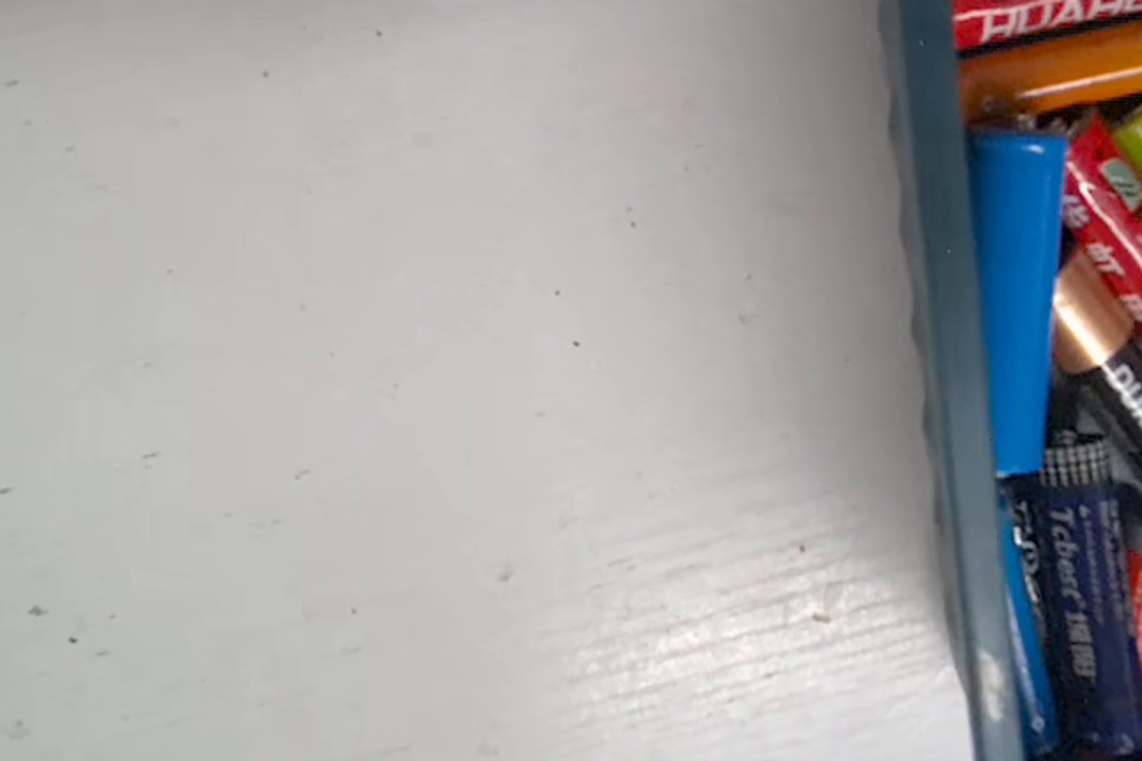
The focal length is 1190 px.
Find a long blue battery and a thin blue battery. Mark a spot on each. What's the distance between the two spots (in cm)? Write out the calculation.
Long blue battery: pixel (1072, 498), depth ≈ 19.4 cm
Thin blue battery: pixel (1011, 158), depth ≈ 17.4 cm
Gap across the image ≈ 5.3 cm
Depth gap = 19.4 - 17.4 = 2.0 cm
Distance = sqrt(gap across the image^2 + depth gap^2) = sqrt(5.3^2 + 2.0^2) = 5.7 cm
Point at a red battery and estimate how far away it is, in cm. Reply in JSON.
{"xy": [1130, 246], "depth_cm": 18.7}
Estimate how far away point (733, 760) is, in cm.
21.6
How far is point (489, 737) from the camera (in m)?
0.212
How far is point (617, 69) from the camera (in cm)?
18.7
